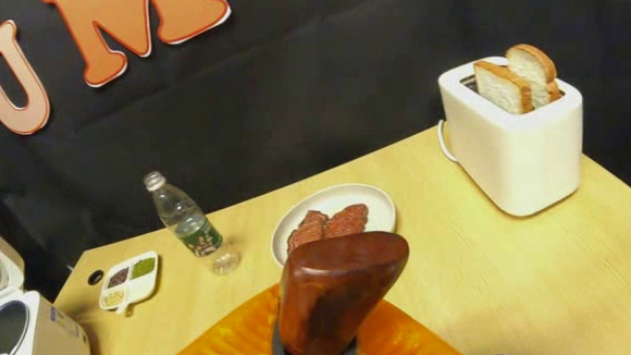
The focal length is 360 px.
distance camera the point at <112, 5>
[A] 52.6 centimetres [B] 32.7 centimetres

[A] 52.6 centimetres

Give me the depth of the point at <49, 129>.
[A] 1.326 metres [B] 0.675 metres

[B] 0.675 metres

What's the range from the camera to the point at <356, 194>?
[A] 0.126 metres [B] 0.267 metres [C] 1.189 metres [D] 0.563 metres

[D] 0.563 metres

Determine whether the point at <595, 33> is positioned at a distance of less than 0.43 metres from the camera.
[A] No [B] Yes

[A] No

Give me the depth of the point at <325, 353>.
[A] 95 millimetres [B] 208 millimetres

[A] 95 millimetres

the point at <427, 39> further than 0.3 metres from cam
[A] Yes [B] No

[A] Yes

